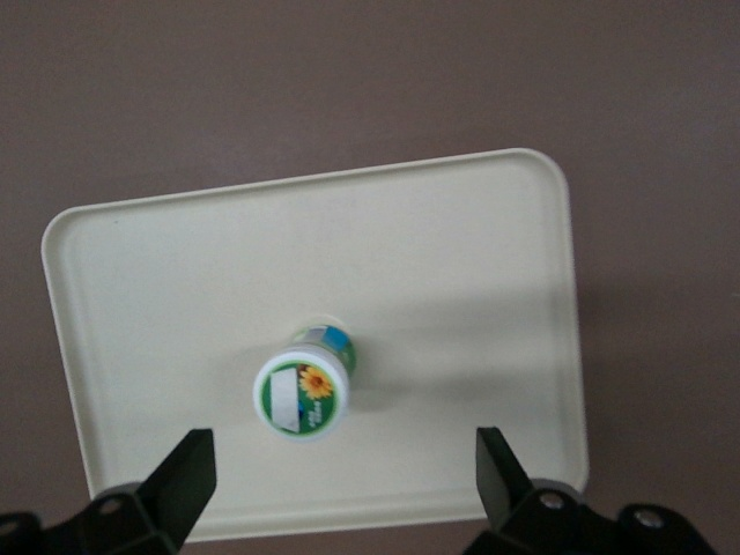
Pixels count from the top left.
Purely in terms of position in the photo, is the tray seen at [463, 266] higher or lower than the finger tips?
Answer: Higher
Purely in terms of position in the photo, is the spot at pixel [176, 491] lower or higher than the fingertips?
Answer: Lower
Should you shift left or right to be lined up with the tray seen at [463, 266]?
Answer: Right
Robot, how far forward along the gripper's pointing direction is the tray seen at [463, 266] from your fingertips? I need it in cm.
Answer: 17.5 centimeters
